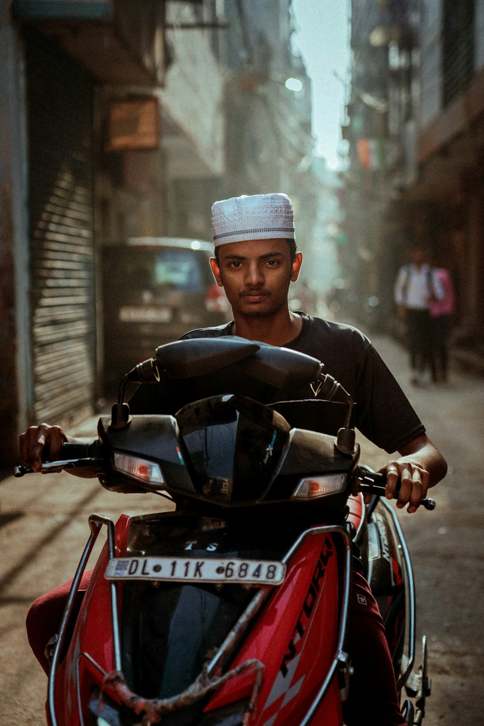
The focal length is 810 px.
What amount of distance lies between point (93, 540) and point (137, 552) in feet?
0.85

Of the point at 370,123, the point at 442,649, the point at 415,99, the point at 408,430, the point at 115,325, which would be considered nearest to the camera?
the point at 408,430

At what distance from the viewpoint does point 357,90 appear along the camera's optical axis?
44969 millimetres

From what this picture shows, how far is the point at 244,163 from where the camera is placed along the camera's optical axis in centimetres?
3152

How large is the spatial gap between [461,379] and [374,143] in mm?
17611

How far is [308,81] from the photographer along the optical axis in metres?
73.1

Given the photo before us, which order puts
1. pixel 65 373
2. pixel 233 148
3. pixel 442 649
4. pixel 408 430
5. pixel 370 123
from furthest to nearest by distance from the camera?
pixel 370 123, pixel 233 148, pixel 65 373, pixel 442 649, pixel 408 430

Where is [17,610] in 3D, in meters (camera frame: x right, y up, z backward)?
(-1.06, -1.16, -3.79)

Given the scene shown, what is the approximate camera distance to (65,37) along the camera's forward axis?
7809mm

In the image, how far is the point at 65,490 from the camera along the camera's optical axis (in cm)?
598

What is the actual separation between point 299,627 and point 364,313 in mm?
27655

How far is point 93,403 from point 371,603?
26.1 ft

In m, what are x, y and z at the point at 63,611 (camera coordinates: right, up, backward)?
(-0.43, -0.60, -1.95)

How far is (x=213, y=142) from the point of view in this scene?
20.5 metres

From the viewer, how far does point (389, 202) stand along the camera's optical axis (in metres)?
25.5

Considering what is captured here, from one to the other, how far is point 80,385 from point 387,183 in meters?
22.1

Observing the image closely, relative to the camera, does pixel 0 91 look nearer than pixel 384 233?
Yes

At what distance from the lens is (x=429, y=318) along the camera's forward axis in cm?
1168

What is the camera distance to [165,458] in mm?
1581

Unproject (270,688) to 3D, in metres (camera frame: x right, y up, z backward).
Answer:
(0.05, -0.55, -1.38)

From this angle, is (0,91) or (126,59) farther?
(126,59)

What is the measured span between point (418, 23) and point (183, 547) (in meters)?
22.7

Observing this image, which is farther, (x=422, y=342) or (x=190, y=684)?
(x=422, y=342)
